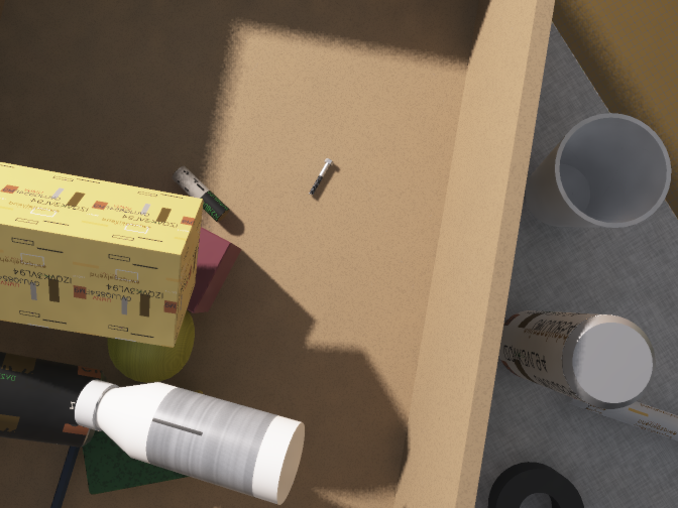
Prompt: How far does the camera sit from the battery at (200,192)?
Response: The camera is 45.5 centimeters from the battery at (200,192).

Prompt: How far does the camera sit from the marker at (665,425)?
Response: The camera is 45.2 centimeters from the marker at (665,425).

Prompt: How far does the camera sit from the point at (179,362)?
Response: The camera is 41.5 centimeters from the point at (179,362).

